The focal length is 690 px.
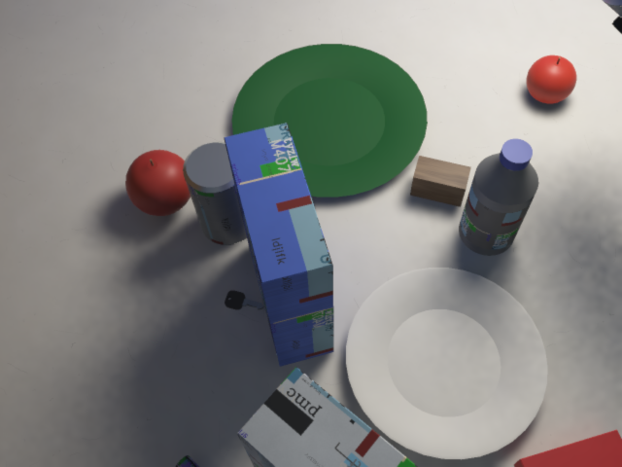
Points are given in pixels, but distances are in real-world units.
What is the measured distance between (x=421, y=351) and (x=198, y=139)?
15.65 inches

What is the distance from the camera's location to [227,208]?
2.449 feet

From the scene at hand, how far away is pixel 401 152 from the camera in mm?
862

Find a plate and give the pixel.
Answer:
(446,363)

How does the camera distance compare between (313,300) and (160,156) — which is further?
(160,156)

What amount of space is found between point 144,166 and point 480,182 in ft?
1.236

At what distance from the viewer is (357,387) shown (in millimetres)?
710

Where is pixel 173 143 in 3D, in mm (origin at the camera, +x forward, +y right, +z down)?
(896, -180, -117)

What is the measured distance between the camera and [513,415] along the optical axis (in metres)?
0.694

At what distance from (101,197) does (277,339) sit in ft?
1.081

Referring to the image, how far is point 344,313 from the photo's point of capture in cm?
77.0

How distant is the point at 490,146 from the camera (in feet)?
2.879

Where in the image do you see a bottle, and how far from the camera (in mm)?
(499, 198), 703 mm

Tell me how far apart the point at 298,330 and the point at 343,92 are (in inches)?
15.20

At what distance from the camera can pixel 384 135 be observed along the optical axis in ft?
2.904

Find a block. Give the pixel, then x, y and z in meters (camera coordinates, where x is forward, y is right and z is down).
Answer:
[439,181], at (0.807, 0.151, -0.061)

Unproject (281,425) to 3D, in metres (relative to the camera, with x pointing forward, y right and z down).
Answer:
(0.436, -0.019, 0.122)

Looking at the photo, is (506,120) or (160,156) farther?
(506,120)

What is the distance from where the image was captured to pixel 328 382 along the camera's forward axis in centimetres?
73.1

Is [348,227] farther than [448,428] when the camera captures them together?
Yes
